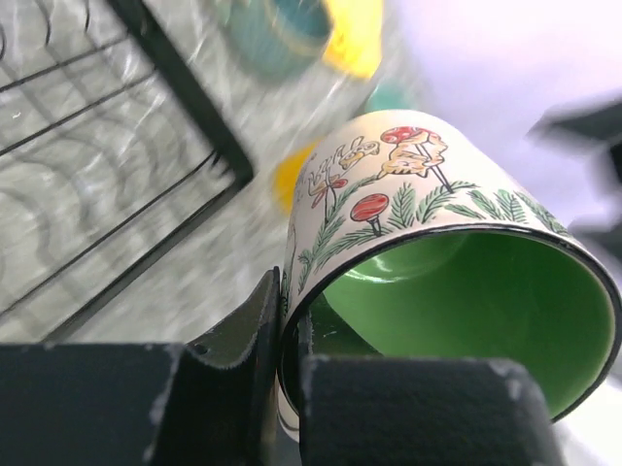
**how far away is the surface at x=364, y=88 from the surface at x=377, y=75
No need to be exact.**
5 cm.

**Distance from camera: which is greater, the surface at x=38, y=176 or the surface at x=420, y=48?**
The surface at x=420, y=48.

**How much distance separates the camera from the surface at x=438, y=39? No need to be exact.**
65 cm.

**How far away does the surface at x=155, y=166 sit from the point where this was shot? No need to be exact.**
36 cm.

**The surface at x=155, y=166 is how far from the surface at x=420, y=48? No need to be exact.**
54 cm.

**Which is farther from the spot the photo was taken from, the surface at x=364, y=88 or the surface at x=437, y=195?**
The surface at x=364, y=88.

**Distance of the surface at x=377, y=75 from the lens? No need to be exact.**
60 cm.

